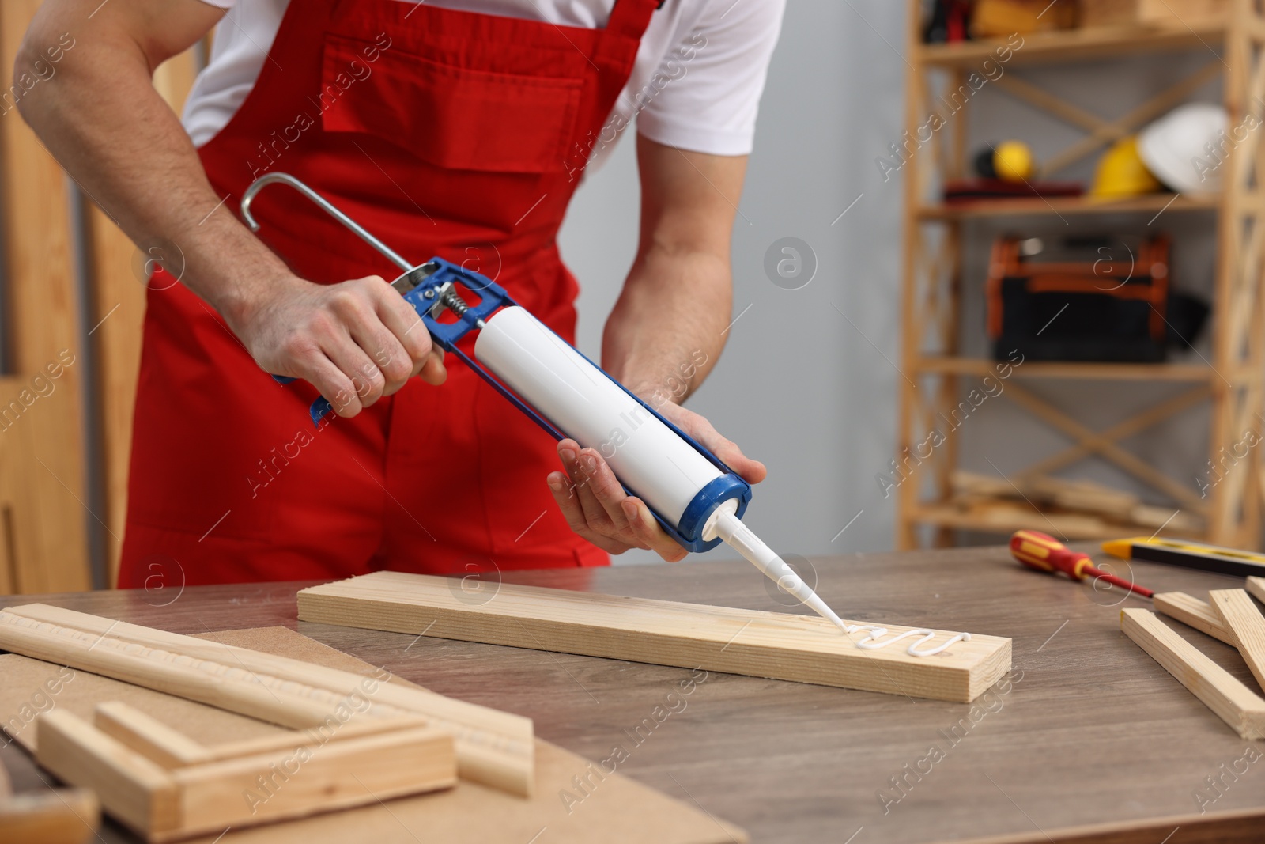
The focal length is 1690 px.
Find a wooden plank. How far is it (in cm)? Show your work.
Position in the image: (658, 633)
Edge pixels: (299, 592), (1007, 668)
Apparent span = sqrt((1007 - 299)**2 + (668 - 592)**2) = 712 px
True span ~ 43.3 cm
Distance = focal length * true span / apparent span = 1690 * 43.3 / 712 = 102.8 cm
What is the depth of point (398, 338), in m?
1.098
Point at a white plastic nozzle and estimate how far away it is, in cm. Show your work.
Position in the image: (769, 563)
Edge pixels: (715, 515), (847, 632)
Apparent span = sqrt((847 - 715)**2 + (632 - 515)**2) = 176 px
True span ~ 10.9 cm
Distance = focal length * true span / apparent span = 1690 * 10.9 / 176 = 104.7 cm
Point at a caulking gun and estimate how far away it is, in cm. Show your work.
Position in the image: (571, 401)
Edge pixels: (267, 173), (839, 619)
Apparent span = sqrt((839 - 267)**2 + (619 - 173)**2) = 725 px
True span ~ 46.5 cm
Distance = focal length * true span / apparent span = 1690 * 46.5 / 725 = 108.4 cm
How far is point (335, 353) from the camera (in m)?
1.091
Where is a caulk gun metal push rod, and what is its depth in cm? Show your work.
Position in the image: (322, 206)
Edge pixels: (251, 183), (411, 265)
Apparent span = sqrt((411 - 251)**2 + (265 - 183)**2) = 180 px
True span ~ 12.9 cm
Distance = focal length * true span / apparent span = 1690 * 12.9 / 180 = 121.1 cm
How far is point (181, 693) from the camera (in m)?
0.916
